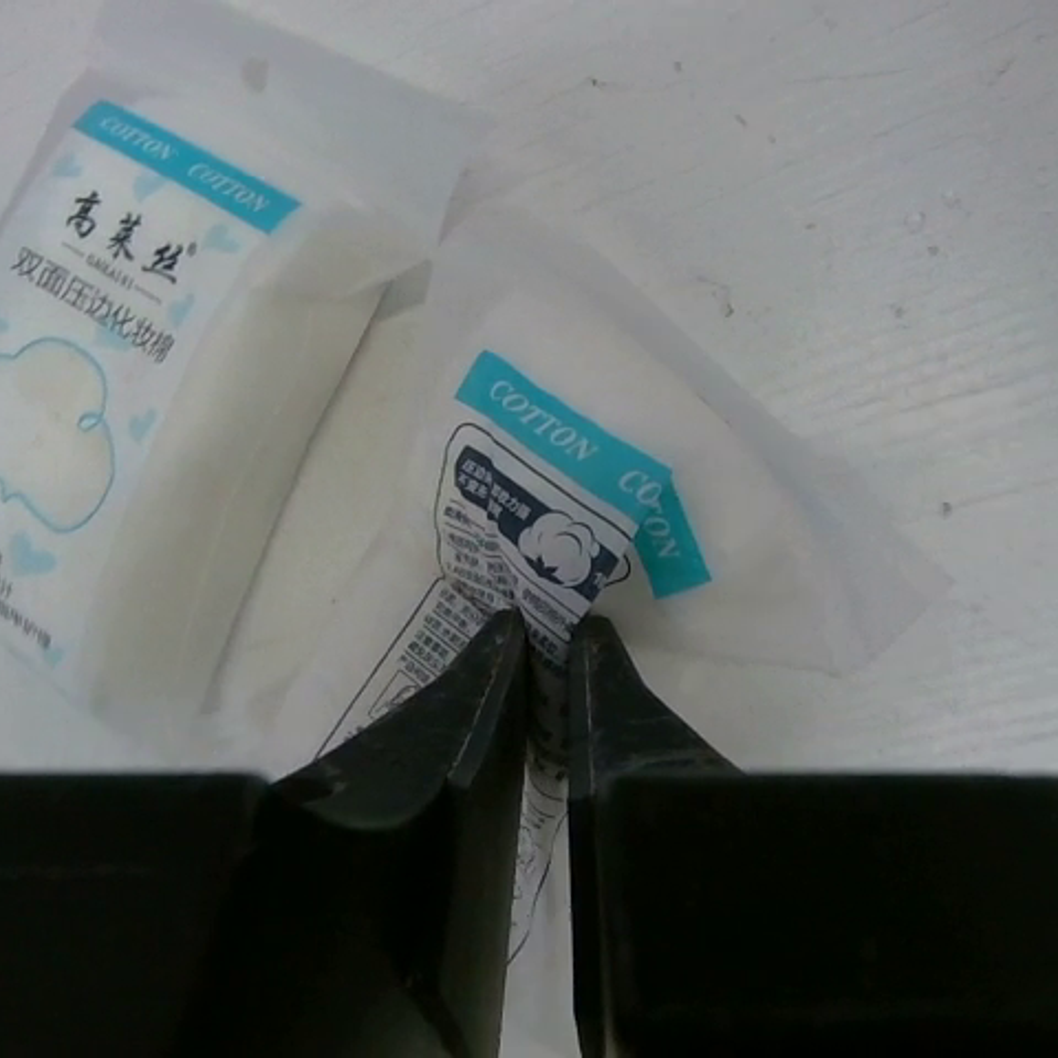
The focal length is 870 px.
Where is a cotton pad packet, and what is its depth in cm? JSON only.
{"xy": [225, 197], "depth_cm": 17.6}
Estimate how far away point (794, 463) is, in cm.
18.5
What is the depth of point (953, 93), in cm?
17.3
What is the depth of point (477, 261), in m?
0.158
